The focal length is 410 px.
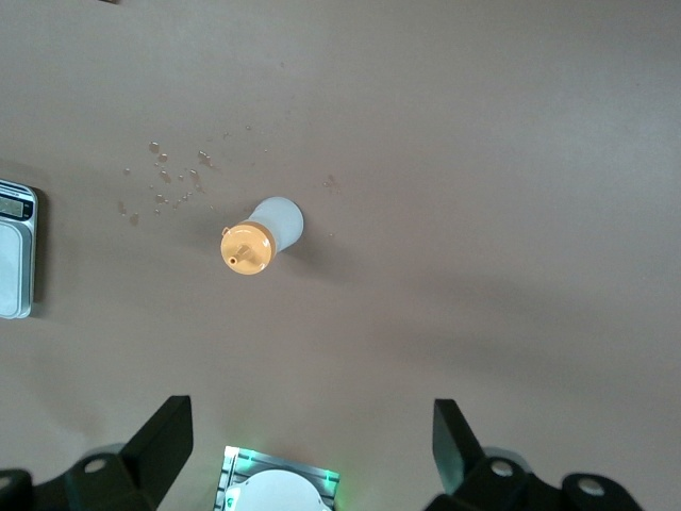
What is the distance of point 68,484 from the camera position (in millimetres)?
99

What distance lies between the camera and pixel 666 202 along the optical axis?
0.536 meters

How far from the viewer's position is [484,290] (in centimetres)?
58.2

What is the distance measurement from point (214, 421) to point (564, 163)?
0.646 meters

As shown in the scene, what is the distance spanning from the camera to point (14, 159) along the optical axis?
0.572m

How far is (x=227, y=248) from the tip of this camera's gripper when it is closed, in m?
0.286

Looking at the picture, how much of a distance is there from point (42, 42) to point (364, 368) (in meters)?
0.623

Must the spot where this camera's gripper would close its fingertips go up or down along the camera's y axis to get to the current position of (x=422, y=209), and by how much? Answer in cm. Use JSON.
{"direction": "up", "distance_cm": 12.5}

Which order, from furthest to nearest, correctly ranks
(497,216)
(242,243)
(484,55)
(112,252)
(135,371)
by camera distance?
1. (135,371)
2. (112,252)
3. (497,216)
4. (484,55)
5. (242,243)

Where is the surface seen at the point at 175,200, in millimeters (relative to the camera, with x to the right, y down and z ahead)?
(-235, -79, 574)

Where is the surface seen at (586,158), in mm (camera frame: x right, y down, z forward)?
(314, -128, 527)

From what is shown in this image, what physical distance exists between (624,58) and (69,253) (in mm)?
790

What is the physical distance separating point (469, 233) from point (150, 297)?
47.4 cm

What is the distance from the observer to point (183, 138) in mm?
551

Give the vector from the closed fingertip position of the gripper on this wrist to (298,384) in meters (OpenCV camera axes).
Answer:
(-0.059, 0.139, 0.477)

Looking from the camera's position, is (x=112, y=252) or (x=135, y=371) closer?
(x=112, y=252)

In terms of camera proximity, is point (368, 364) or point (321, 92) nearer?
point (321, 92)

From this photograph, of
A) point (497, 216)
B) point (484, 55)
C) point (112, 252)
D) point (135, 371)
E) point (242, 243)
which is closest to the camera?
point (242, 243)

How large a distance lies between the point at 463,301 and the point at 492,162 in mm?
196

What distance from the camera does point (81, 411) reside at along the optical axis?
0.678 meters

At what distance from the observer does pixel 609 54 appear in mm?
494

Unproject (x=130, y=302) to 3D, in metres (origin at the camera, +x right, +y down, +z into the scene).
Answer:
(-0.322, 0.069, 0.620)

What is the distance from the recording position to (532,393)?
2.036ft

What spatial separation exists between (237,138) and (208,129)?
4.2 centimetres

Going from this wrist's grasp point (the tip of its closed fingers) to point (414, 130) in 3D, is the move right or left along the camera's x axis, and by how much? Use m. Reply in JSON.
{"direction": "right", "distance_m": 0.103}

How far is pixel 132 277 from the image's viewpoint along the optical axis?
609mm

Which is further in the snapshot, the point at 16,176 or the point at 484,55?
the point at 16,176
